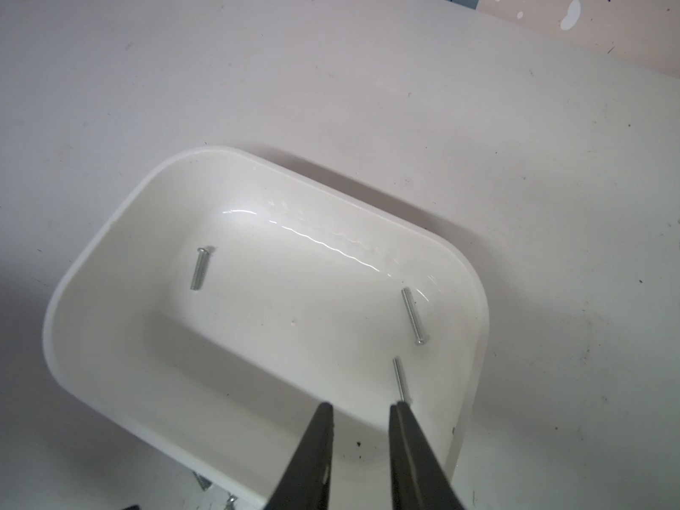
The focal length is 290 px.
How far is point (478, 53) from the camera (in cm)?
35.8
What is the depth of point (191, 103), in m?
0.306
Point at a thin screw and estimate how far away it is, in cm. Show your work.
Location: (202, 262)
Edges: (196, 289), (204, 248)
Span in the image = sqrt((204 - 196)^2 + (289 - 248)^2) = 42 px
Physical span ≈ 3.3 cm
Depth = focal length * physical span / span in the image = 290 * 3.3 / 42 = 22.8 cm
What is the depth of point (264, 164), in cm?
21.4
